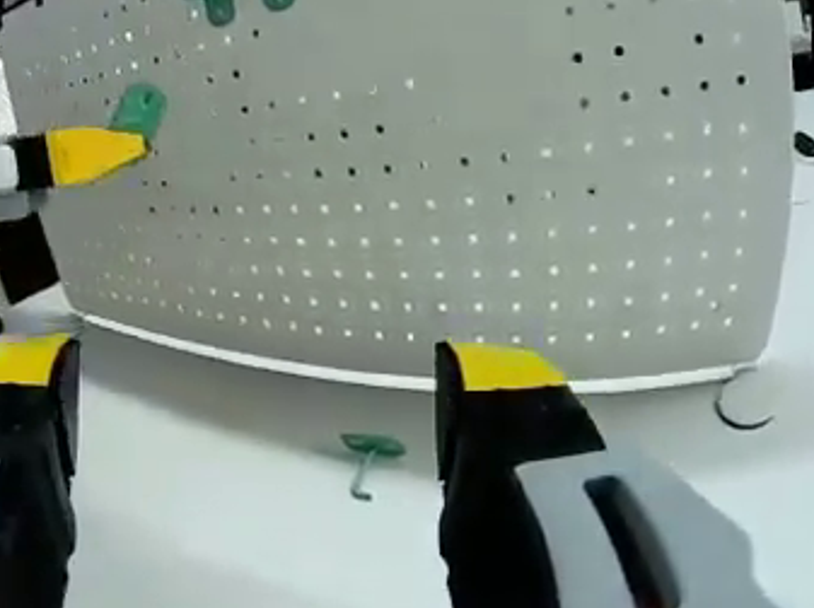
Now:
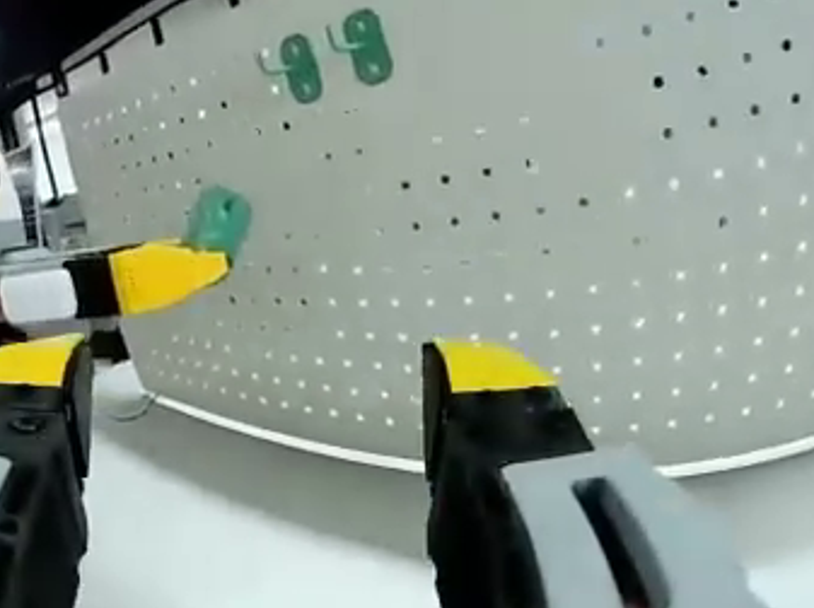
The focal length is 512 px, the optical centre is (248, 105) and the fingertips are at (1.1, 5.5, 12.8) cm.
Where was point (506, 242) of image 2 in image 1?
[391, 154]
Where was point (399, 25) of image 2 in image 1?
out of view
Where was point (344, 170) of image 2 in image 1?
[248, 85]
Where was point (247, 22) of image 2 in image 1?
out of view
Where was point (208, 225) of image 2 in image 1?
[131, 112]
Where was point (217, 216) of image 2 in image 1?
[138, 105]
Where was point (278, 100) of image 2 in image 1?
[195, 22]
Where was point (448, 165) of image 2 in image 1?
[340, 85]
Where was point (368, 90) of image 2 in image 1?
[273, 15]
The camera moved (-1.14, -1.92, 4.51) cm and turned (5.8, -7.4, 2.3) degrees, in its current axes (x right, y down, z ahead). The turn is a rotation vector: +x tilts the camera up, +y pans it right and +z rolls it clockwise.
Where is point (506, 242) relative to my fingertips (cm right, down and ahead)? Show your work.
Same point in image 1: (391, 154)
Lens distortion: too large to triangulate
Depth: about 25.3 cm
Right of the camera: about 14.4 cm
Down from the camera: about 7.7 cm
Offset = (right, down, depth) - fingertips = (14.4, 7.7, 25.3) - (1.1, 5.5, 12.8) = (13.3, 2.2, 12.5) cm
Would closing now pinch that exact spot? no
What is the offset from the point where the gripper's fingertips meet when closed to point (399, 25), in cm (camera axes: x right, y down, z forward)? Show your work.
Same point in image 1: out of view, so can't triangulate
Depth: about 28.2 cm
Right of the camera: about 8.7 cm
Down from the camera: about -4.6 cm
Offset = (right, down, depth) - fingertips = (8.7, -4.6, 28.2) - (1.1, 5.5, 12.8) = (7.6, -10.1, 15.4) cm
Would closing now pinch that exact spot? no
